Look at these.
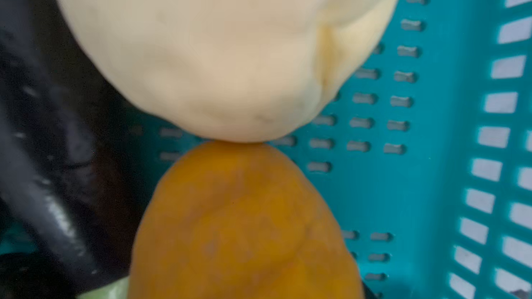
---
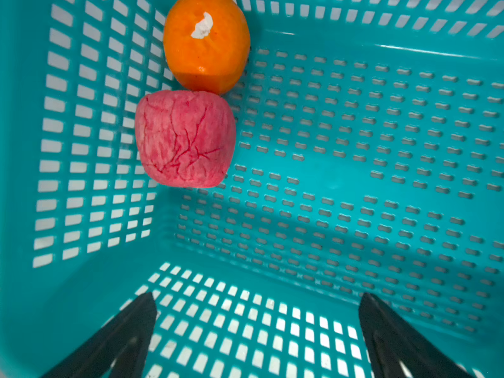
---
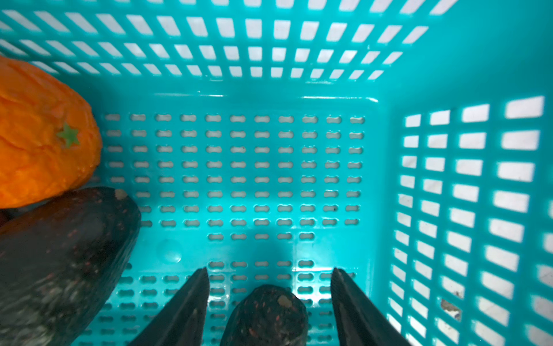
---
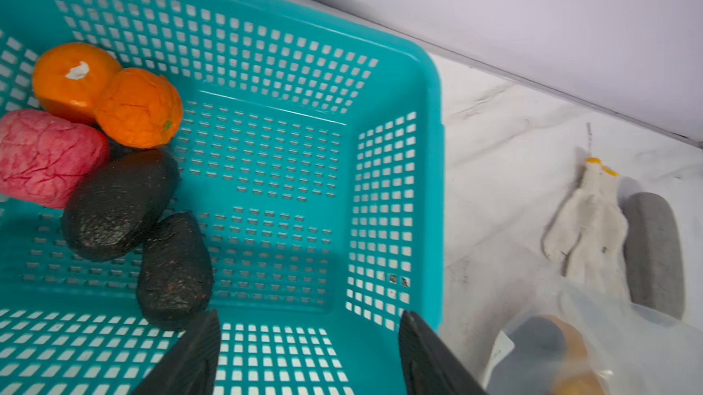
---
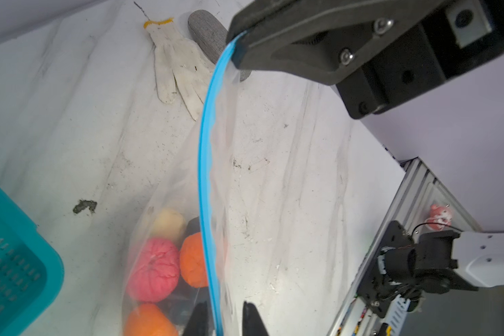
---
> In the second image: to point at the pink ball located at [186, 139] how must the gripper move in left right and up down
0.043 m left and 0.053 m up
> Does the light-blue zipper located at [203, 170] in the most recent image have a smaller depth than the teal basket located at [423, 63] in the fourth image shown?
yes
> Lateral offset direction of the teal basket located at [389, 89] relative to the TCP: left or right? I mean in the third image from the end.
right
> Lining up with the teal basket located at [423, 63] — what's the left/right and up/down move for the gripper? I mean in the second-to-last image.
0.093 m right and 0.055 m up
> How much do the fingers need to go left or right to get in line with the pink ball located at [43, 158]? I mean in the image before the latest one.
0.179 m left
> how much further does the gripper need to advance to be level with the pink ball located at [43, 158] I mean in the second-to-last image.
0.115 m
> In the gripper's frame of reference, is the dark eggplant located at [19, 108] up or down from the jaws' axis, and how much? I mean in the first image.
0.069 m up
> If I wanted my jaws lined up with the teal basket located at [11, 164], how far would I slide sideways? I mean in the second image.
0.124 m left
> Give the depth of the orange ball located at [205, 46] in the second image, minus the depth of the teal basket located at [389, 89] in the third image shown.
0.032 m
